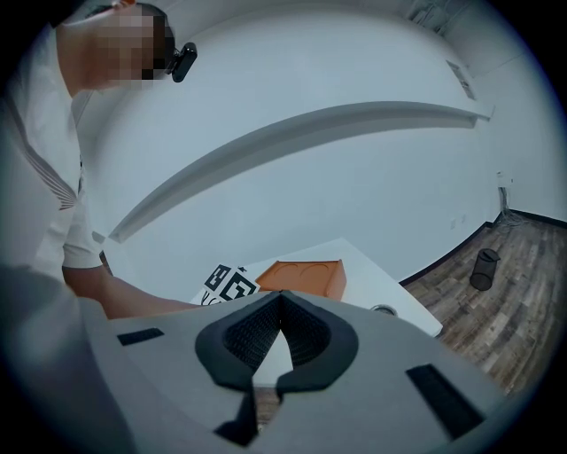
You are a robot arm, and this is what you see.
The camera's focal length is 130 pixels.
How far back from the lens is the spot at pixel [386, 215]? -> 820 millimeters
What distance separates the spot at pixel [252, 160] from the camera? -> 835 millimeters
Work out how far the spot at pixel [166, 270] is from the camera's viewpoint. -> 1104 millimeters
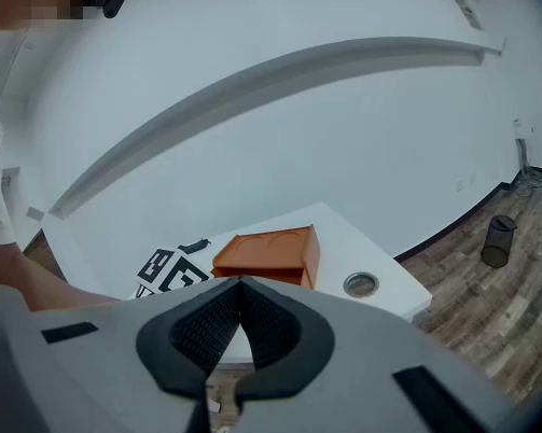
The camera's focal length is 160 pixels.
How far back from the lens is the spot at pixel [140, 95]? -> 569 millimeters
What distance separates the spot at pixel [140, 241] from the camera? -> 1035 millimeters
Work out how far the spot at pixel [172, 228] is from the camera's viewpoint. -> 999 millimeters
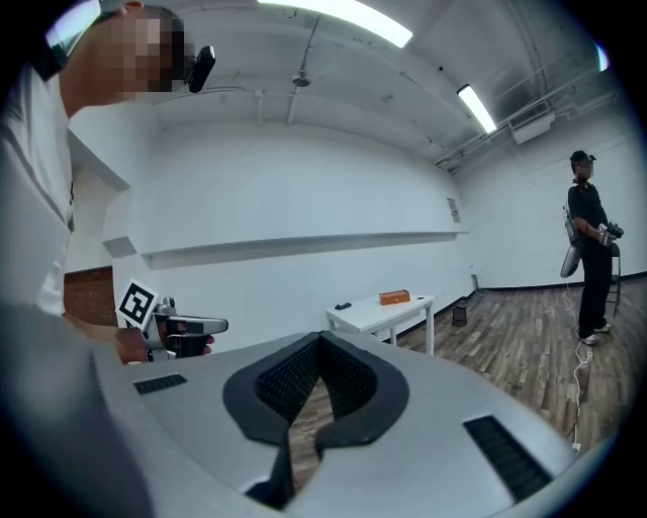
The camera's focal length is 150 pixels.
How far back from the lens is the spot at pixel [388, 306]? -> 1168 millimeters
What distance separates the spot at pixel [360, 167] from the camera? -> 1859 millimeters
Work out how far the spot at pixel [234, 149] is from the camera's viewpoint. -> 1352 millimeters
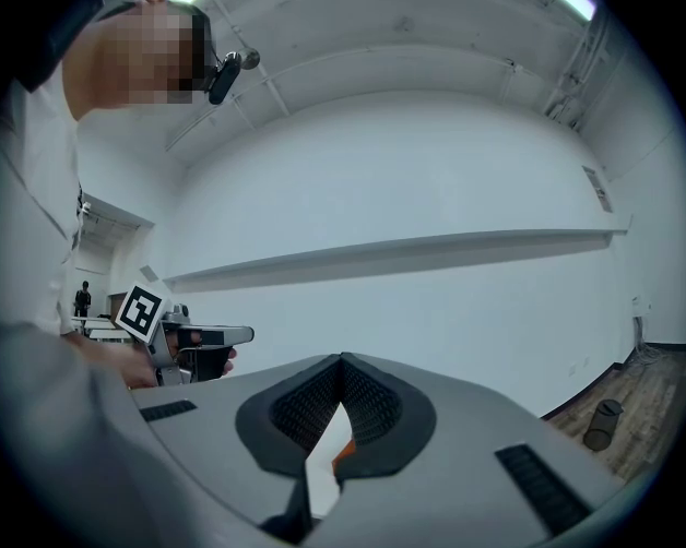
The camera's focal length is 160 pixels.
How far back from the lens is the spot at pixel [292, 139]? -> 1155 millimeters
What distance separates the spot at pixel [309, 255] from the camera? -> 1006 millimeters
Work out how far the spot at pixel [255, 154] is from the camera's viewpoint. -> 1230 millimeters
